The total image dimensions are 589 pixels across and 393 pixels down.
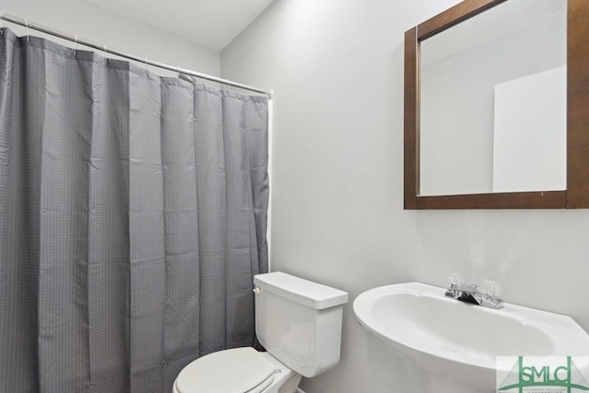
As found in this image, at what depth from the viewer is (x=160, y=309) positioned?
1.49 meters

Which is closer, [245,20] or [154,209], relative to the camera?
[154,209]

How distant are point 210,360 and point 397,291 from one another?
0.94m

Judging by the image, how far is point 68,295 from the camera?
1.31 meters

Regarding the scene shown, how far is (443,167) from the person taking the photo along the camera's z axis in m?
1.10

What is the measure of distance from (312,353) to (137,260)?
3.02 ft

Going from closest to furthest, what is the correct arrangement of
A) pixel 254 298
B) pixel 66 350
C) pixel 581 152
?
1. pixel 581 152
2. pixel 66 350
3. pixel 254 298

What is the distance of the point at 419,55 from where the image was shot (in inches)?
45.4

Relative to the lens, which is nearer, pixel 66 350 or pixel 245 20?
pixel 66 350

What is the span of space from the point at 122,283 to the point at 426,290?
1355 millimetres

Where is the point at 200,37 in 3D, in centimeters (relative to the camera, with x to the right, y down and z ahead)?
(-73, -123, 230)

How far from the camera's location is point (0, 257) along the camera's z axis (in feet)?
3.91

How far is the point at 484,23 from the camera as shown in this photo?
101cm

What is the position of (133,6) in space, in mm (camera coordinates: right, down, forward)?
(-1052, -1245, 1943)

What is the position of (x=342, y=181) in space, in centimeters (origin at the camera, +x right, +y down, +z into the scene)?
(23, -7, 146)

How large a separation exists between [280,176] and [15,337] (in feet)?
4.68

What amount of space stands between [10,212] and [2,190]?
10 cm

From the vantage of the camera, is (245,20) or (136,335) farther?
(245,20)

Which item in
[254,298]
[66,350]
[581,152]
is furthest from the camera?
[254,298]

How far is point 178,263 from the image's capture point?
1564 mm

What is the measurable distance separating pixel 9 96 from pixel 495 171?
72.3 inches

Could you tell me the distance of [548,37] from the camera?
87cm

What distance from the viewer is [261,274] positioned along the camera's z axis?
1.84 meters
